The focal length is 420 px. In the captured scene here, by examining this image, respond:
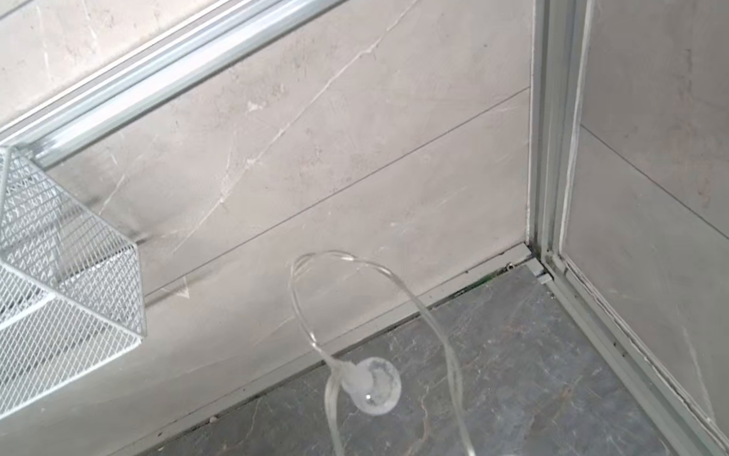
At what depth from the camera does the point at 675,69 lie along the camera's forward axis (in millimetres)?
338

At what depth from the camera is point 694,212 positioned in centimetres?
37.6

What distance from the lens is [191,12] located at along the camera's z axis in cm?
29.8

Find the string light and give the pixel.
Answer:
[372,386]

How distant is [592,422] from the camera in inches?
18.01

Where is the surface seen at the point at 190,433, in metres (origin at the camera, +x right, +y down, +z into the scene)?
(-0.255, 0.279, 0.581)

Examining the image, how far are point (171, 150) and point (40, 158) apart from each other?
90mm

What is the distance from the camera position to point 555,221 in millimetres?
564

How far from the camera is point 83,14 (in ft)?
0.910

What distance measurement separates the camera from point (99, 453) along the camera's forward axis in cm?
59.1

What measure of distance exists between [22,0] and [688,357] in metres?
0.641

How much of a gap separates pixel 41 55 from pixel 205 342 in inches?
13.21

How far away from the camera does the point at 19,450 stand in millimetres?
528

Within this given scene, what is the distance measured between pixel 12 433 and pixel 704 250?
2.602ft

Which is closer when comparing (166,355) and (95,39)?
(95,39)

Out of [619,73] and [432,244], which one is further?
[432,244]

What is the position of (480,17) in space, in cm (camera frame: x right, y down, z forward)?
(9.6, -16.1, 37.4)

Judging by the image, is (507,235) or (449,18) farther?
(507,235)
